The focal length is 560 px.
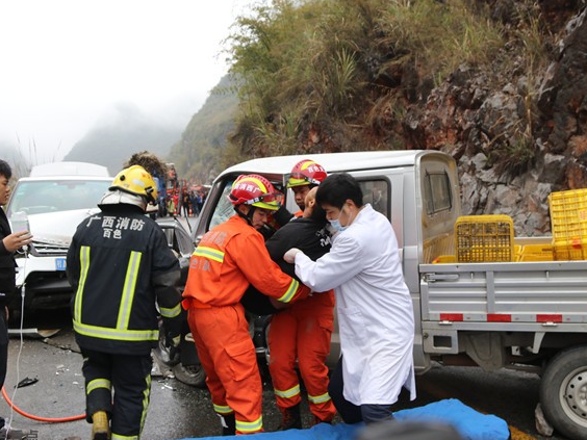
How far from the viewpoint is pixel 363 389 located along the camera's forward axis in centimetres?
312

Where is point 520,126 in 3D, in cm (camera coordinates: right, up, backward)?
(351, 145, -874)

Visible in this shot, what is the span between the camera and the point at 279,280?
3.53 metres

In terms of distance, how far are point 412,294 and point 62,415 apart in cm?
312

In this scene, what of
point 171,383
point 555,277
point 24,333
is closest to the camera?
point 555,277

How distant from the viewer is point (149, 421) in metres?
4.63

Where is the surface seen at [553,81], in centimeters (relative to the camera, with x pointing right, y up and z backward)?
(376, 201, -821)

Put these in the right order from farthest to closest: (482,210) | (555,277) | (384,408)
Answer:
(482,210) > (555,277) > (384,408)

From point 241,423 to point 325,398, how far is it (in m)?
0.72

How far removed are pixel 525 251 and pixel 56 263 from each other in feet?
17.9

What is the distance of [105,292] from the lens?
319cm

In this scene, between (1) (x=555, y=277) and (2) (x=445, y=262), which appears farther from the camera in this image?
(2) (x=445, y=262)

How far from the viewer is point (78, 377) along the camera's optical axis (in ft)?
18.7

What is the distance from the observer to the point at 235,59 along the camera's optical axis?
64.3 ft

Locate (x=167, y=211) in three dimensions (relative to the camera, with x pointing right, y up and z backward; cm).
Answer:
(-337, 22, -1483)

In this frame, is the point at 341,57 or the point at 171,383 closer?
the point at 171,383

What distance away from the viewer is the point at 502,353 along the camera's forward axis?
13.5 feet

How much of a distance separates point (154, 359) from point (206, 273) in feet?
9.90

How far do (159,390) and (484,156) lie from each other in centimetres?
648

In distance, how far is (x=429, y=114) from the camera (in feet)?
34.4

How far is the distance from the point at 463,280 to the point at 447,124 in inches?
263

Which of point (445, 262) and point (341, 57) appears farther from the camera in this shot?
point (341, 57)

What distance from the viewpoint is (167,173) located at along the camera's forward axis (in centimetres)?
1164
